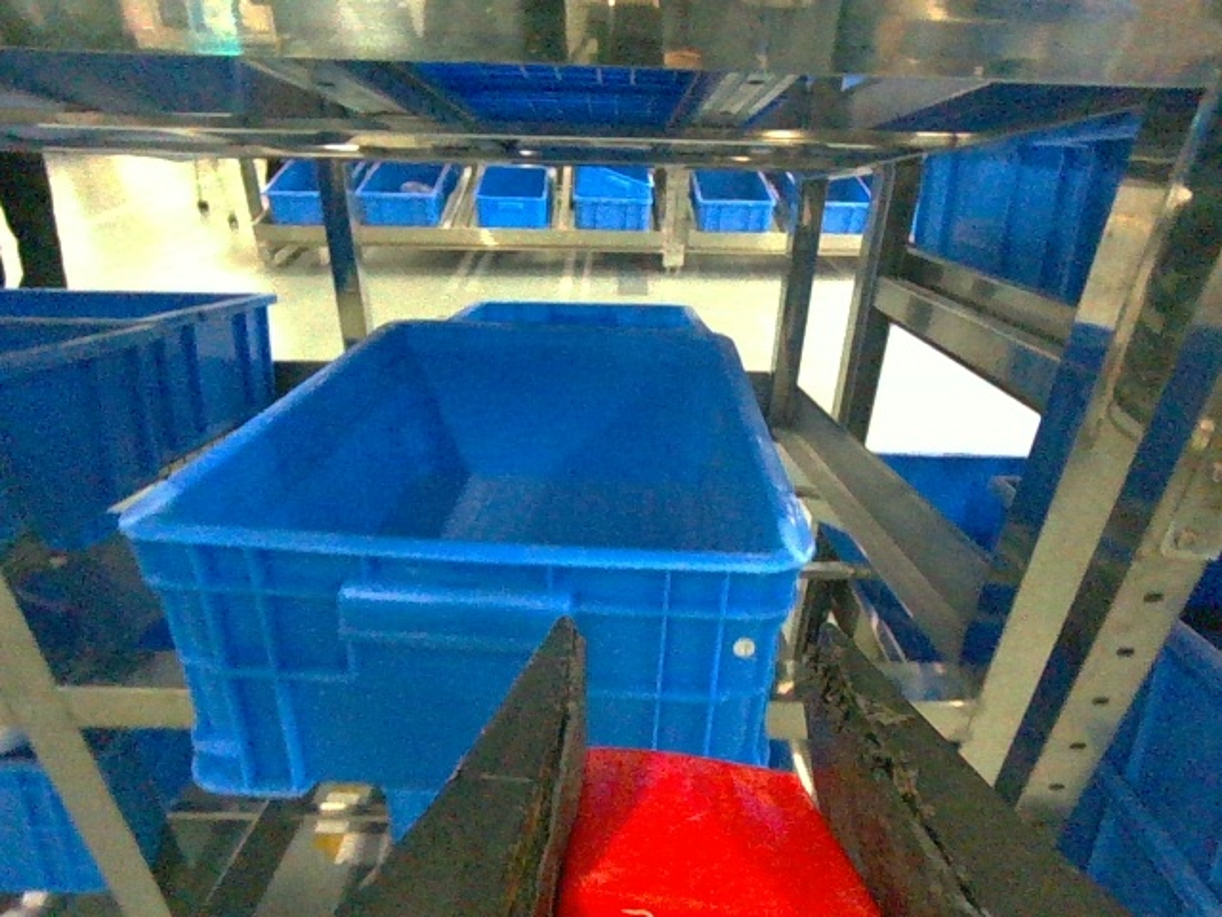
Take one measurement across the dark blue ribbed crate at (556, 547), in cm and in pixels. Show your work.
True size: about 31.5 cm
Edges: (168, 622), (796, 501)
Size in the image = sqrt((796 - 168)^2 + (622 - 501)^2) = 640 px
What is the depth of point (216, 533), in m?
0.342
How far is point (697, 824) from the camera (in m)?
0.081
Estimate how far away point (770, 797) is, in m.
0.085
